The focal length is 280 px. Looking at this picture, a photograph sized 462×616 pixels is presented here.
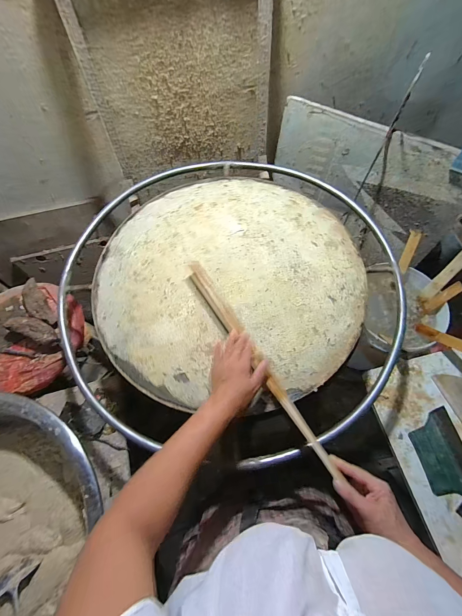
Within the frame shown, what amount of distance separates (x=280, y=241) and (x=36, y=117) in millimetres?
720

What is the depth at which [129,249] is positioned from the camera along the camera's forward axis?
720mm

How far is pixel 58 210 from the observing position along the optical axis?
98.5 centimetres

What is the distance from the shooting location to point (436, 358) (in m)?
0.76

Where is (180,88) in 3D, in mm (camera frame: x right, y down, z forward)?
(-138, -600, 768)

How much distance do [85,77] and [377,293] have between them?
97.6 cm

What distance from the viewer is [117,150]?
800 mm

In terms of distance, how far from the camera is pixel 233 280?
66.4 cm

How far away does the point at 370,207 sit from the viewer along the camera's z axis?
3.068ft

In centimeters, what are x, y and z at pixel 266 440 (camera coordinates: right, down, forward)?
(15.9, 59.7, 126.7)

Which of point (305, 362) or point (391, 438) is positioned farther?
point (391, 438)

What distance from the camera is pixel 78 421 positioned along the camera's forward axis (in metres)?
0.74

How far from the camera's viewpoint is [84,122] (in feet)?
2.57

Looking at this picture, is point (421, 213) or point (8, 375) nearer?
point (8, 375)

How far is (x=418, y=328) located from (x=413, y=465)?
383 mm

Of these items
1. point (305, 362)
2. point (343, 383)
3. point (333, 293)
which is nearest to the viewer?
point (305, 362)

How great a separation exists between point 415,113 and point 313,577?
1404 millimetres

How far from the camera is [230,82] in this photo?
793 mm

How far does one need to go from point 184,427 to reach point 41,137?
2.883 ft

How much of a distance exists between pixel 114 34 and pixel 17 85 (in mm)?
265

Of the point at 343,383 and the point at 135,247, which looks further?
the point at 343,383

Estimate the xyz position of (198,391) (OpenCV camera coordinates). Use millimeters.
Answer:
(-66, 167, 564)

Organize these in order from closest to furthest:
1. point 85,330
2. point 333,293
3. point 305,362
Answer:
point 305,362
point 333,293
point 85,330
